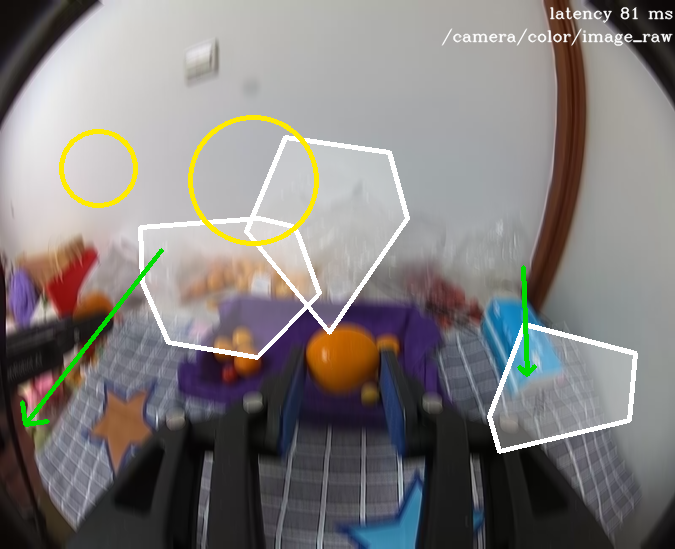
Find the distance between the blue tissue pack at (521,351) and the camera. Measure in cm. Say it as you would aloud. Thirty centimetres
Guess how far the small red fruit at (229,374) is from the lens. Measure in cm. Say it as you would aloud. Thirty-three centimetres
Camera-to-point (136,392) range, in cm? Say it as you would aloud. Thirty centimetres
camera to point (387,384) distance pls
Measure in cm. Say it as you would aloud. Ten centimetres
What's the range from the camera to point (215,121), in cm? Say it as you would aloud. Forty-two centimetres
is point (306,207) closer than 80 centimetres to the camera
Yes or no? Yes
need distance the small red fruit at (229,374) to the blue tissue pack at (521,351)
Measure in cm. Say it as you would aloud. Forty-two centimetres
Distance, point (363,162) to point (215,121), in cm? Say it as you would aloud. Thirty-three centimetres
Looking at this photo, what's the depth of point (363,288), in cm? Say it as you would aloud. Forty-six centimetres
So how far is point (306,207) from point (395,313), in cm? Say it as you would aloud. Twenty-four centimetres
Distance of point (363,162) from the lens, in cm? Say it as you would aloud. Forty-seven centimetres
